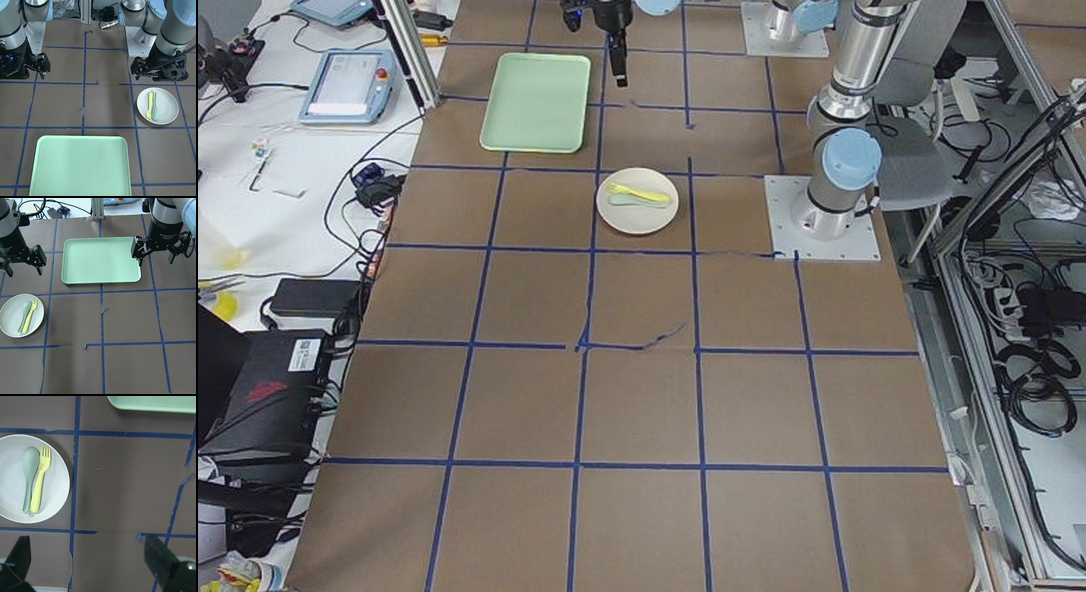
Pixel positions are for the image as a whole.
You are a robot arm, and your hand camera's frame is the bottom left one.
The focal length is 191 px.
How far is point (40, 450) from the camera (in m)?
0.406
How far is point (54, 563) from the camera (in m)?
0.514
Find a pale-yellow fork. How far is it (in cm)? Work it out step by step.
Pixel: (39, 483)
Edges: (34, 513), (47, 446)
Apparent size = sqrt((47 - 34)**2 + (513 - 446)**2) = 68 px
Real size ~ 15.4 cm
Depth = focal length * real size / apparent size = 191 * 15.4 / 68 = 43.3 cm
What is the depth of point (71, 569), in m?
0.519
